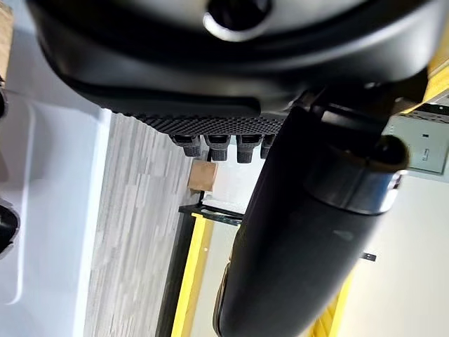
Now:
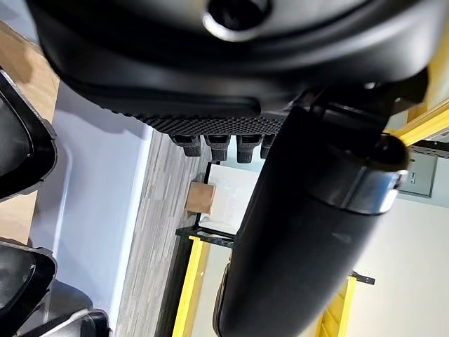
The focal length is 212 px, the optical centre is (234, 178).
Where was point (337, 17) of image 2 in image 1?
on the gripper
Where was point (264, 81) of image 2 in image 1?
on the gripper
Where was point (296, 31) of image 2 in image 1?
on the gripper
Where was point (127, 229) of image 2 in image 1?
[86, 187]
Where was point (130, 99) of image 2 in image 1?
on the gripper
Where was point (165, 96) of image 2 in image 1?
on the gripper
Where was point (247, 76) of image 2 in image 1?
on the gripper
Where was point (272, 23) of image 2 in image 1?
on the gripper
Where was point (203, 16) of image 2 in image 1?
on the gripper
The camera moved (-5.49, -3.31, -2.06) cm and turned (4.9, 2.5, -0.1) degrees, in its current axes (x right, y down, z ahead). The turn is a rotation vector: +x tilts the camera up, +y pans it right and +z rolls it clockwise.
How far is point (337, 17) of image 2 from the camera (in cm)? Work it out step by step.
Match in image 1: it moves with the camera, so can't triangulate
Depth by eye ≈ 3.7 cm
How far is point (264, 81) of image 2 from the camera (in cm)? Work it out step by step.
Match in image 1: it moves with the camera, so can't triangulate
Depth by eye ≈ 4.9 cm
